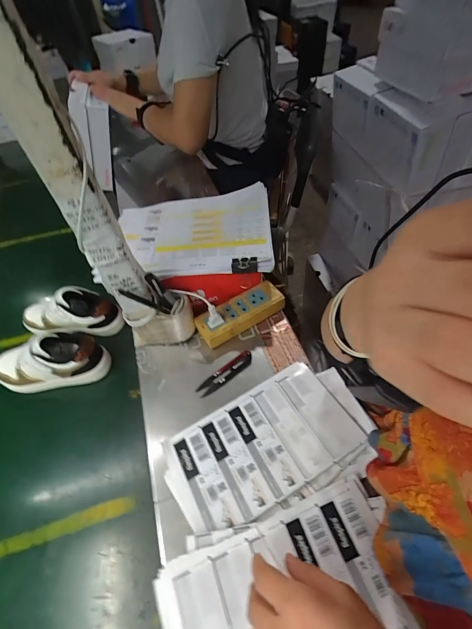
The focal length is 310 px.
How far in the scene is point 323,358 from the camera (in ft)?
4.157

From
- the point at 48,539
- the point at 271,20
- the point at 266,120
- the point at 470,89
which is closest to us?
the point at 48,539

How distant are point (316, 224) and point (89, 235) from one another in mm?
1626

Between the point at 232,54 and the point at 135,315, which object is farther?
the point at 232,54

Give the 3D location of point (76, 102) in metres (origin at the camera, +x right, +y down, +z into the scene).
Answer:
(-0.411, -0.544, 0.788)

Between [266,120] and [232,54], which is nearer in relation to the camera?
[232,54]

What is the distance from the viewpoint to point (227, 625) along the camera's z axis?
0.298 m

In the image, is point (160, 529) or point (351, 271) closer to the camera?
point (160, 529)

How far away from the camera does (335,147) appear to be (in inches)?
36.03

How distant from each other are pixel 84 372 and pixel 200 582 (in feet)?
1.137

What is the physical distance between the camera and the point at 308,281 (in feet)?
4.530

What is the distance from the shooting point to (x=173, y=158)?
998mm

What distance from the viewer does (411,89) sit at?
62.2 cm

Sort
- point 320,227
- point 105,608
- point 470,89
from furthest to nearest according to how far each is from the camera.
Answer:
1. point 320,227
2. point 470,89
3. point 105,608

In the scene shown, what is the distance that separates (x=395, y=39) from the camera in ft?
2.092

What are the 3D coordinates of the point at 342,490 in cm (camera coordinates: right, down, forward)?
(12.4, 20.4, 35.6)

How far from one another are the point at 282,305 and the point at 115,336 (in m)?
0.325

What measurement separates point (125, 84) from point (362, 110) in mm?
670

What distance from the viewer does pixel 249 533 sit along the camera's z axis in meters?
0.340

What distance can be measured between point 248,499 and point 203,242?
1.306 ft

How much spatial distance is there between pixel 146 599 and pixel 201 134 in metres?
0.916

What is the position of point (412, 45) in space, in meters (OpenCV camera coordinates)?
(0.371, -0.566, 0.645)

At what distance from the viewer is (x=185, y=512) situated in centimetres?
36.9
